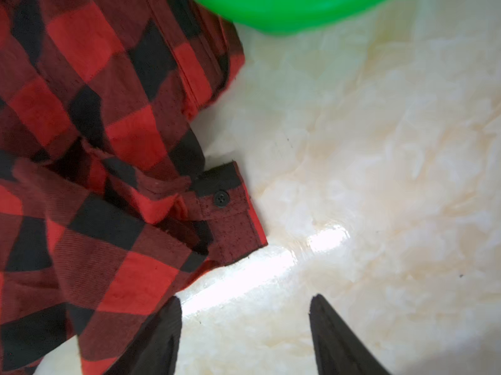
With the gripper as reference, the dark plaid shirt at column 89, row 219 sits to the left.
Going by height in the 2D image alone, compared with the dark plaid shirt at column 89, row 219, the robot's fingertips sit lower.
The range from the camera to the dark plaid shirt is 0.13 meters.
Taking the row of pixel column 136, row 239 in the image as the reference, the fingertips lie below it.
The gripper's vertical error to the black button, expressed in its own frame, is 0.01 meters up.
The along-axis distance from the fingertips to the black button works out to 0.08 meters.
